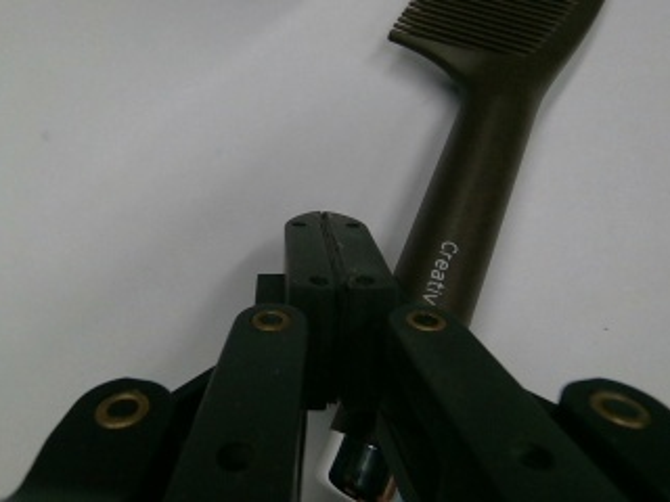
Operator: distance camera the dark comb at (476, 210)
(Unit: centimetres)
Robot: 10.8 centimetres
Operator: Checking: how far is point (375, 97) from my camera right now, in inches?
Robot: 5.3 inches
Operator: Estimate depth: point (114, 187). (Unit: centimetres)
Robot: 12.0 centimetres
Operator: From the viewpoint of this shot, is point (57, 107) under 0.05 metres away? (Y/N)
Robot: N
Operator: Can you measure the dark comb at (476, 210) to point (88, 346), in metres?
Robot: 0.098 metres
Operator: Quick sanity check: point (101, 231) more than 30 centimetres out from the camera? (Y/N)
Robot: N
